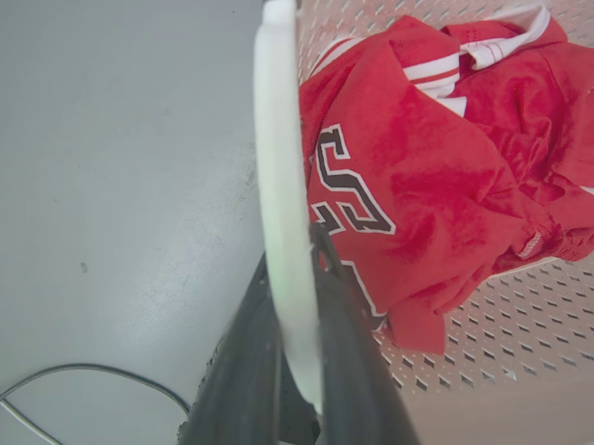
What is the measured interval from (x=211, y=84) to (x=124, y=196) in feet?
0.615

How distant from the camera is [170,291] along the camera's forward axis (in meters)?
0.405

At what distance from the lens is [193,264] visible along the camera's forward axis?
15.68 inches

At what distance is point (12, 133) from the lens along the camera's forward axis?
1.284ft

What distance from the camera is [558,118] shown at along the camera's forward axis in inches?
8.67

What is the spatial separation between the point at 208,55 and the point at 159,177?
0.169m

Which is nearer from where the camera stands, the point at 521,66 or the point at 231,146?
the point at 521,66

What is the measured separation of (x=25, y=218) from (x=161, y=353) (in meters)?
0.259

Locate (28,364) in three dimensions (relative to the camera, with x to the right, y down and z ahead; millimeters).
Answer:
(-379, 202, 428)

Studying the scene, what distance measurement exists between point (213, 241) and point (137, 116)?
0.626 feet

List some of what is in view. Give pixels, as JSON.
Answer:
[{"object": "white handle", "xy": [278, 155]}]

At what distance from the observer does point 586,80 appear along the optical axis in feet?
0.699

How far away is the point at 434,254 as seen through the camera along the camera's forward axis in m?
0.183

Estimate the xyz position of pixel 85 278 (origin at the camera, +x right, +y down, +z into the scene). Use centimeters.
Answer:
(-28.8, 7.6, 42.0)

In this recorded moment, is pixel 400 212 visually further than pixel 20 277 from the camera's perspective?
No

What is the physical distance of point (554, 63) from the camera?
218 mm

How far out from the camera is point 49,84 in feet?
1.256

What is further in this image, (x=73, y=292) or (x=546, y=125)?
(x=73, y=292)
